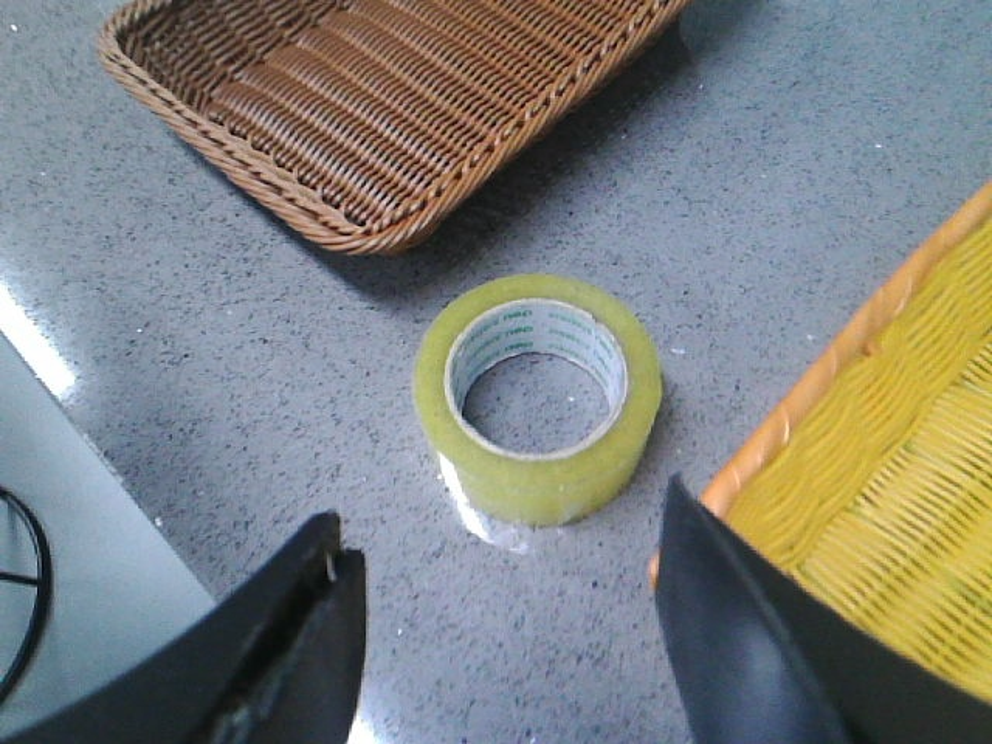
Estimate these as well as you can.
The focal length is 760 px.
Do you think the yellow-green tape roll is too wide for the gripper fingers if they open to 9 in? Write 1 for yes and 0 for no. 0
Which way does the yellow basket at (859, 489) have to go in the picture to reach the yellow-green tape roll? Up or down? up
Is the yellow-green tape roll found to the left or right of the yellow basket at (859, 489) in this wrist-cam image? left
